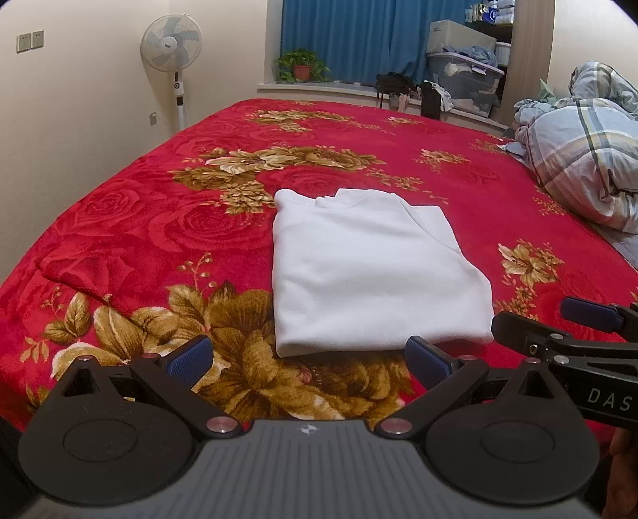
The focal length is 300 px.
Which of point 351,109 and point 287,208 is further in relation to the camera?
point 351,109

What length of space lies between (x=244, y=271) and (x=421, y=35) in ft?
9.422

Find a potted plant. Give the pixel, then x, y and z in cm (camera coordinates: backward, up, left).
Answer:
(304, 68), at (-205.4, 163.2, 6.2)

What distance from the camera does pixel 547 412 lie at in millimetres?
52

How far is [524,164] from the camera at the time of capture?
1.082m

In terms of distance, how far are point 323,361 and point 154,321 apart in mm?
184

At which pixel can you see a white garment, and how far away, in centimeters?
[371,271], 30.8 centimeters

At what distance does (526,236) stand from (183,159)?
0.838 metres

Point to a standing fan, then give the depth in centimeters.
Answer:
[172, 52], 143.8 centimeters

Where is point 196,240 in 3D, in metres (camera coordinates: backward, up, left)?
(-0.404, 0.038, 0.165)

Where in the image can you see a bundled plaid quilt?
(577, 159)

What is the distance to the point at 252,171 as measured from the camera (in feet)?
2.043

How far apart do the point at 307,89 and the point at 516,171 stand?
158.8 centimetres

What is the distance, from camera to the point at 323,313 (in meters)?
0.282

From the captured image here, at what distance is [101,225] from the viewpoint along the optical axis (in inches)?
16.37

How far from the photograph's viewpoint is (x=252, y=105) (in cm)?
132.8

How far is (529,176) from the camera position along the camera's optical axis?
0.950 metres

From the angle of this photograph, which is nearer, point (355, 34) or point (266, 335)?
point (266, 335)

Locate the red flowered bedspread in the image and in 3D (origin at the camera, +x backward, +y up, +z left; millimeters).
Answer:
(160, 224), at (-431, 69, 243)

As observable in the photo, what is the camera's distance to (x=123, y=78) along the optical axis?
1.319 metres

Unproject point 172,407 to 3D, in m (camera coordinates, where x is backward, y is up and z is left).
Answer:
(-0.064, -0.036, 0.036)

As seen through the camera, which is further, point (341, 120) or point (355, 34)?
point (355, 34)
